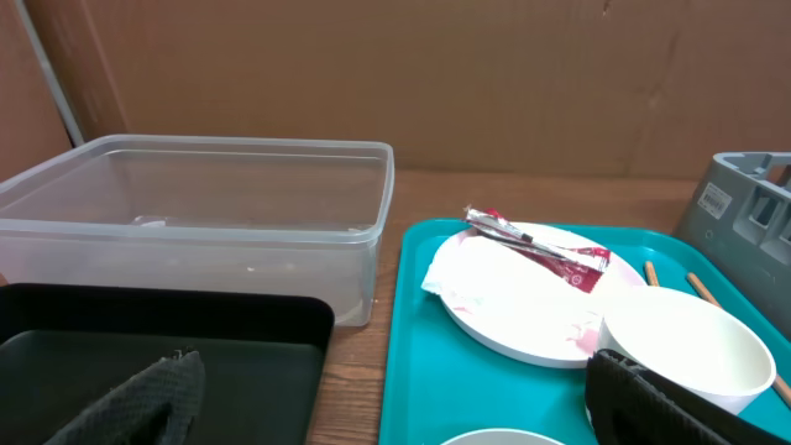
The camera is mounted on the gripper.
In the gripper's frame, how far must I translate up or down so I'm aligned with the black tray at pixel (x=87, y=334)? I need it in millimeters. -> In the gripper frame, the vertical correction needed to align with the black tray at pixel (x=87, y=334) is 143 millimeters down.
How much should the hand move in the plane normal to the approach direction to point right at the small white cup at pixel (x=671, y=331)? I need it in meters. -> The sideways and vertical offset from the gripper's axis to the small white cup at pixel (x=671, y=331) is 0.151 meters right and 0.076 meters down.
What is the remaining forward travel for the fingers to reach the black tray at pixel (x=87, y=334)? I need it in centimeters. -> 17.0 centimeters or so.
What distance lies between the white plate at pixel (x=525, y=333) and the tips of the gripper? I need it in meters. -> Looks like 0.254 meters.
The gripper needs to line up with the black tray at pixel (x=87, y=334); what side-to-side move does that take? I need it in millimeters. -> For the black tray at pixel (x=87, y=334): 243 millimeters left.
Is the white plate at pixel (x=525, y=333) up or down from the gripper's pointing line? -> In the gripper's frame, the vertical direction toward the white plate at pixel (x=525, y=333) is down.
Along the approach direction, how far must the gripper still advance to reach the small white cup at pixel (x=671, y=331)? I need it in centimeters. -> It's 9.9 centimeters.
